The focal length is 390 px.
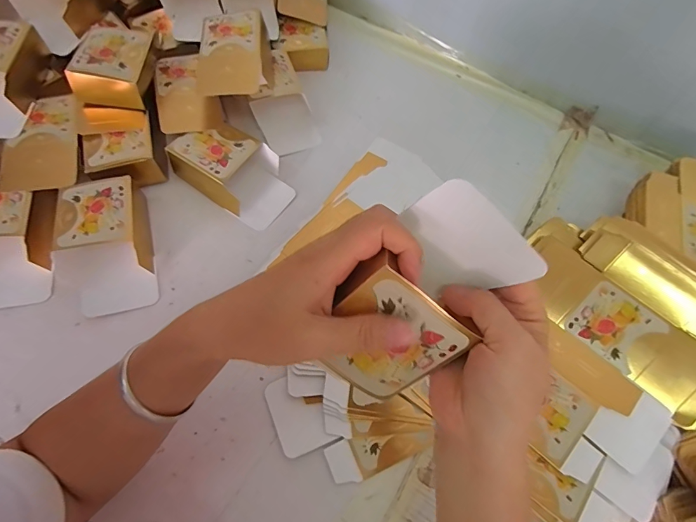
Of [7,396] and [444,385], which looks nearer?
[444,385]

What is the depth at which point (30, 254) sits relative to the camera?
0.391m

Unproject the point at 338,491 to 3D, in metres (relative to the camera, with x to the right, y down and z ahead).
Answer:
(-0.008, 0.199, 0.341)

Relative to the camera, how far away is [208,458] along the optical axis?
34.7cm

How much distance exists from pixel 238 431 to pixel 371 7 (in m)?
0.626

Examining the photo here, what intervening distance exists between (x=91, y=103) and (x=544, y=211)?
0.560 m

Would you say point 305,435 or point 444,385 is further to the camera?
point 305,435

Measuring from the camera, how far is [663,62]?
472 millimetres

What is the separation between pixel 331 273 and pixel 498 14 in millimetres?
536

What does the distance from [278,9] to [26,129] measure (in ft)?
1.122

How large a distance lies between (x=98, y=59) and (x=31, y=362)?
324 mm

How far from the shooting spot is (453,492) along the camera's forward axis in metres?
0.225

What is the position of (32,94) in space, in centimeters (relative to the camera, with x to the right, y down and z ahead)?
(-37.4, -19.7, 46.7)

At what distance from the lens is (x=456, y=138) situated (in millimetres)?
546

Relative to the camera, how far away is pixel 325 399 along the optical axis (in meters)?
0.366

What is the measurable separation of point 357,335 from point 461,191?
88 millimetres

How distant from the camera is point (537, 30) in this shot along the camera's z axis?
53.6cm

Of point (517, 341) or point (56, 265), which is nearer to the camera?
point (517, 341)

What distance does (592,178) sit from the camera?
1.670 feet

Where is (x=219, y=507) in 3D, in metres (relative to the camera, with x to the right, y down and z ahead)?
(-0.108, 0.208, 0.332)

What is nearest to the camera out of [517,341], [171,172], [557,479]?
[517,341]

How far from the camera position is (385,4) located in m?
0.601

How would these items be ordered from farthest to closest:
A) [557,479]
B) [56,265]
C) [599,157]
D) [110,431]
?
[599,157] > [56,265] > [557,479] > [110,431]
